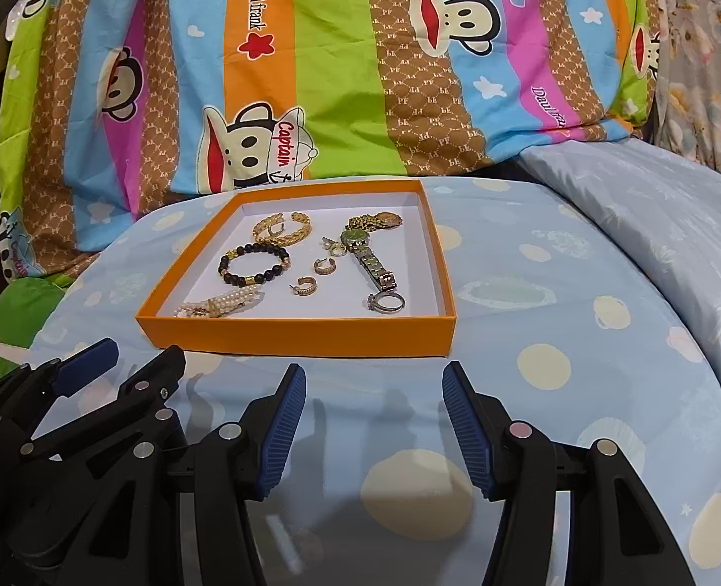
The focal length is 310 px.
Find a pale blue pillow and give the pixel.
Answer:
[647, 219]

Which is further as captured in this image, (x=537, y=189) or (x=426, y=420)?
(x=537, y=189)

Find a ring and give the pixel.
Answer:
[387,302]

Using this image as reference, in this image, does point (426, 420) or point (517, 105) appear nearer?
point (426, 420)

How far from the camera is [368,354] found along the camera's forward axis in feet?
0.560

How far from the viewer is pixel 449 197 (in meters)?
0.338

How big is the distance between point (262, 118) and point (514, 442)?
550mm

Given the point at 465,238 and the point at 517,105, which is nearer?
the point at 465,238

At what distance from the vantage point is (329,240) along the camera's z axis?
26.9 cm

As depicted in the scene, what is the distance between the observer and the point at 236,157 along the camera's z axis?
17.50 inches

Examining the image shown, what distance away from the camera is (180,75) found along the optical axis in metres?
0.403

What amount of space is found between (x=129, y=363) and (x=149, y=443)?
0.547 feet

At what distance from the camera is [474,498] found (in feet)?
0.352

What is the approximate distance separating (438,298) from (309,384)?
0.101 metres

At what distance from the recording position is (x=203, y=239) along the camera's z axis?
260 millimetres

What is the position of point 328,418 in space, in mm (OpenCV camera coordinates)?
(-17, 63, 147)

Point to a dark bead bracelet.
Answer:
(255, 264)

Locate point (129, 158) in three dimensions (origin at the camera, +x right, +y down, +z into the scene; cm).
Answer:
(-48.9, -28.1, 47.0)

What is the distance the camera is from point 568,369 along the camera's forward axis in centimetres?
14.9

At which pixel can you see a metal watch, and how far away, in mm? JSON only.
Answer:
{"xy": [372, 259], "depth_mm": 236}

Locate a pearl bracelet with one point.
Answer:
[222, 303]

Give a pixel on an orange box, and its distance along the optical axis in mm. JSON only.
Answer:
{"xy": [297, 343], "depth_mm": 170}

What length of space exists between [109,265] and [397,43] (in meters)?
0.581
